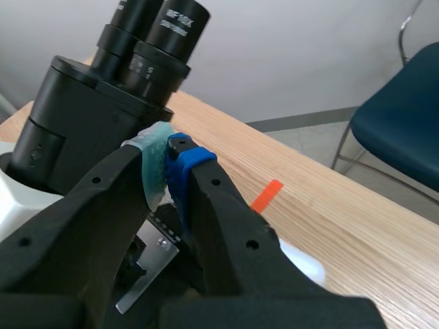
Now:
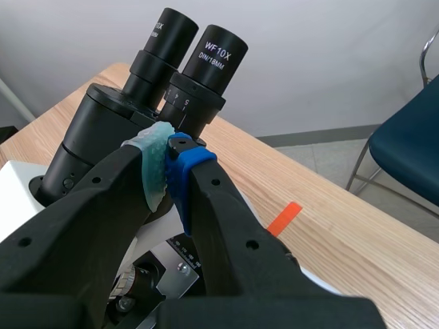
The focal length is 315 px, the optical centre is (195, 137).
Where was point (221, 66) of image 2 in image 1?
[184, 33]
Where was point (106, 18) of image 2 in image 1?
[86, 7]
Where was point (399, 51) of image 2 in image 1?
[378, 32]
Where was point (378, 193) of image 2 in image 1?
[362, 172]
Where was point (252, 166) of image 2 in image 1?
[234, 147]
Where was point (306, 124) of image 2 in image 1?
[291, 108]
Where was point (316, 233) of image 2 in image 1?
[297, 208]
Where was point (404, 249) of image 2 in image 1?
[380, 218]
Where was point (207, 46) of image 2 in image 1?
[169, 13]
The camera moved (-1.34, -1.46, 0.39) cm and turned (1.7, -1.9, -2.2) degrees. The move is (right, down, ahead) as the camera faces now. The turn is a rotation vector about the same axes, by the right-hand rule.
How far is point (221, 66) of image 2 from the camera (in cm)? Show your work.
In image 1: (184, 33)
Lens distortion: small
With the camera's turn undone = (184, 33) rotated by (-1.7, 1.9, 2.2) degrees = (198, 43)
Parallax in x = 198 - 221 = -23 px
Pixels from centre = 198 - 195 = 3 px
Depth = (focal length * move right - pixels from centre * move ahead) / parallax = (315 * (-1.34) - 3 * 0.39) / (-23) = (-422.1 - 1.17) / (-23) = -423.27 / (-23) = 18.4 cm
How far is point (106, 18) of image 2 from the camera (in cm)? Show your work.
In image 1: (86, 7)
Lens distortion: small
With the camera's turn undone = (86, 7) rotated by (-1.7, 1.9, 2.2) degrees = (104, 15)
Parallax in y = 15 - 18 = -3 px, too small to triangulate
Depth: about 112.4 cm
